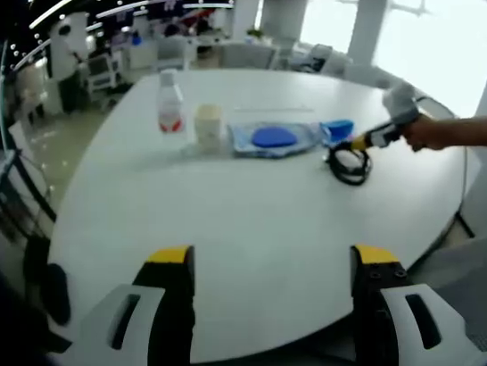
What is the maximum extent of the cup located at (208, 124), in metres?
0.097 metres
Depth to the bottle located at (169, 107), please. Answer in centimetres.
28.4 centimetres
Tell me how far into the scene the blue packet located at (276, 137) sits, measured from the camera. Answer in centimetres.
43.2 centimetres
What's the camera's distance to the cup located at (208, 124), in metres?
0.337 metres
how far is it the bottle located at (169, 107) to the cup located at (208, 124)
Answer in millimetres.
82 millimetres
